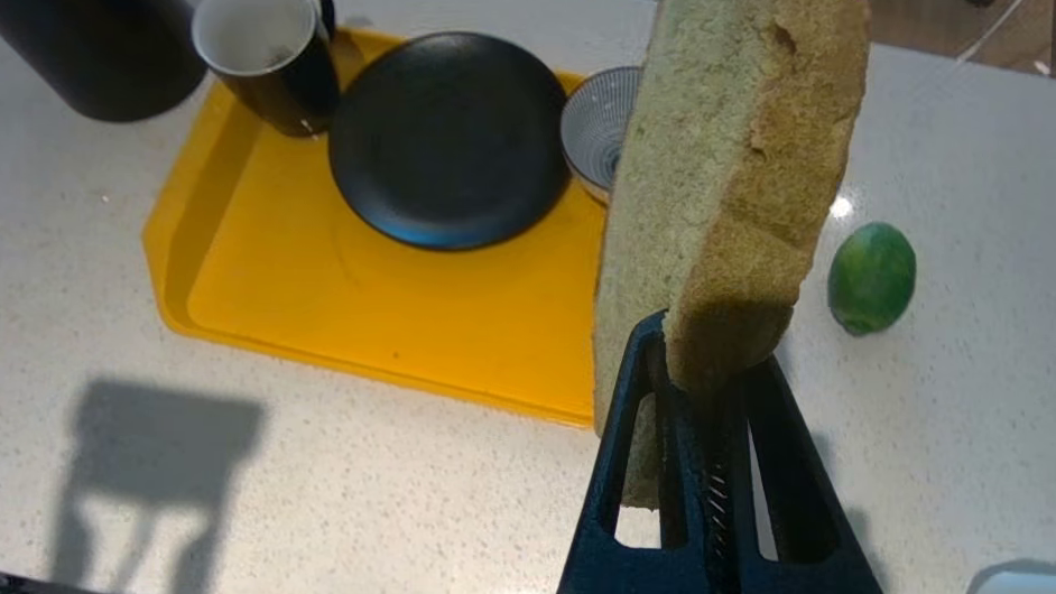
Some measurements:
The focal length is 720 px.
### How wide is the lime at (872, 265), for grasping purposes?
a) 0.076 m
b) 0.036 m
a)

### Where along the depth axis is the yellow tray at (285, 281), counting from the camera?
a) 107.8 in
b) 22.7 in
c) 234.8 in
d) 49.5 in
b)

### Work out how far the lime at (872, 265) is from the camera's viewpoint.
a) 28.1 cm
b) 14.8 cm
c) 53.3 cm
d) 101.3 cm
c)

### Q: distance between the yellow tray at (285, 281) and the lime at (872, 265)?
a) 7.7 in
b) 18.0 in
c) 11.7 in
b)

